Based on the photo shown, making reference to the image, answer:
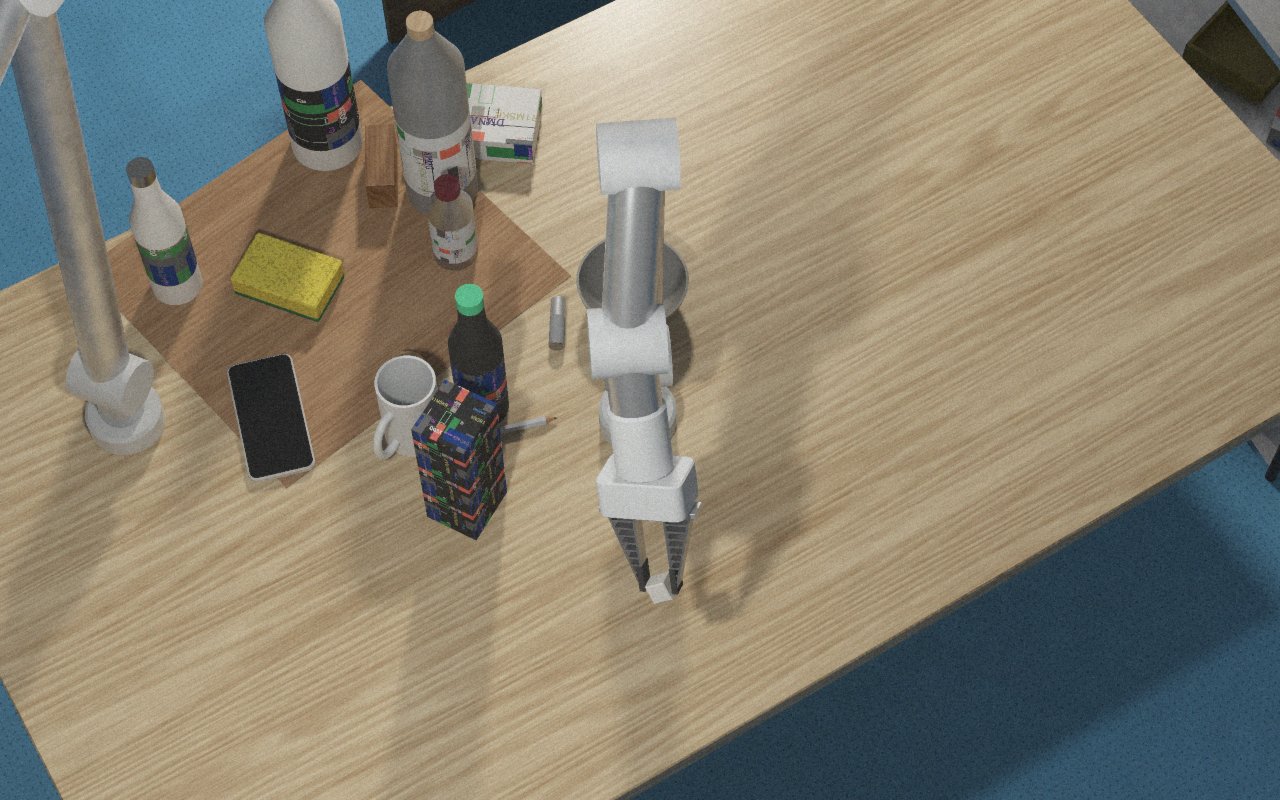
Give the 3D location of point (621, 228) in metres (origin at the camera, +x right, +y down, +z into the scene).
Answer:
(-0.017, -0.158, 2.101)

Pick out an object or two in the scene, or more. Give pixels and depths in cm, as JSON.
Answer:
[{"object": "bottle", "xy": [162, 237], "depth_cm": 257.7}]

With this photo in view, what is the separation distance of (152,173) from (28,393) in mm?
320

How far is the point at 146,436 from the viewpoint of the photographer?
2573mm

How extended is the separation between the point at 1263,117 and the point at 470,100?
1.161 meters

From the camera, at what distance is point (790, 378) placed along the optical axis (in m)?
2.639

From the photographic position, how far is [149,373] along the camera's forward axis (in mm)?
2531

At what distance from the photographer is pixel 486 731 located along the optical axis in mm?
2417

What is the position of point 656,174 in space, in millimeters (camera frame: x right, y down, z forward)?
(15, -205, 2073)

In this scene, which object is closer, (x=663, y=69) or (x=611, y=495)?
(x=611, y=495)

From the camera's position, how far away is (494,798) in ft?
7.803

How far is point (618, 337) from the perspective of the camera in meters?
2.132

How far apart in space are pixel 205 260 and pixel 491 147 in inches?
14.60

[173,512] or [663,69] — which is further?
[663,69]

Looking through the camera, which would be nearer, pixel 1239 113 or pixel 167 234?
pixel 167 234

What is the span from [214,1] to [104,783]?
189.3cm

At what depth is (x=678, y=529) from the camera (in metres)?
2.254

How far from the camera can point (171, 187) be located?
12.221 ft
